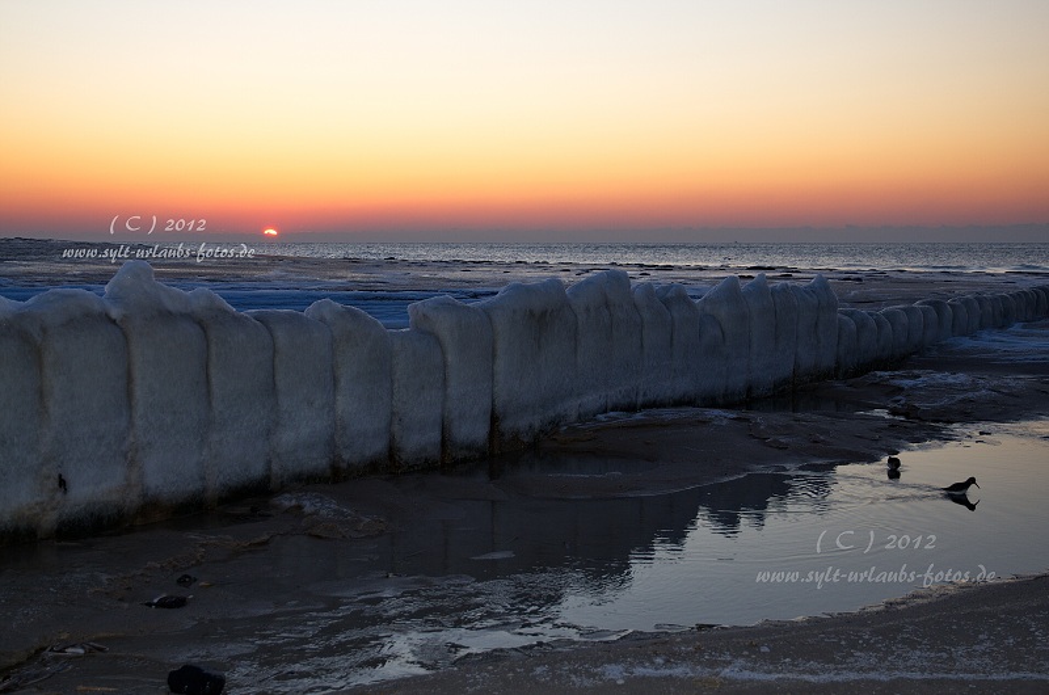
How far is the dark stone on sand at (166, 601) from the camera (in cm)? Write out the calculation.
Edge pixels: (144, 603), (187, 603)
Actual span ≈ 18.4 cm
Apparent span = 187 − 144 = 43 px
Focal length ≈ 980 px
Distance from the camera = focal length × actual span ÷ apparent span = 980 × 18.4 ÷ 43 = 419.3 cm
